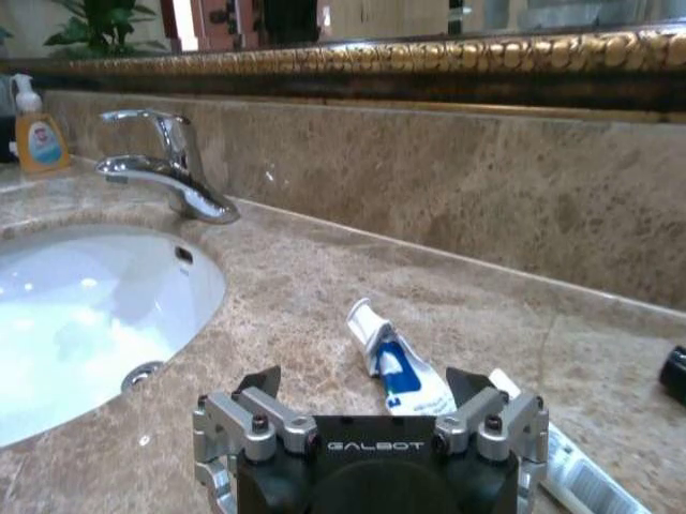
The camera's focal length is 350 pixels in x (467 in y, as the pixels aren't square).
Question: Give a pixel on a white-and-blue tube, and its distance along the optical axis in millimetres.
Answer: x=392, y=361, 252 mm

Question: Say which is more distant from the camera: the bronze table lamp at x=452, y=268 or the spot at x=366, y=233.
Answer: This image doesn't seem to have a bronze table lamp in it.

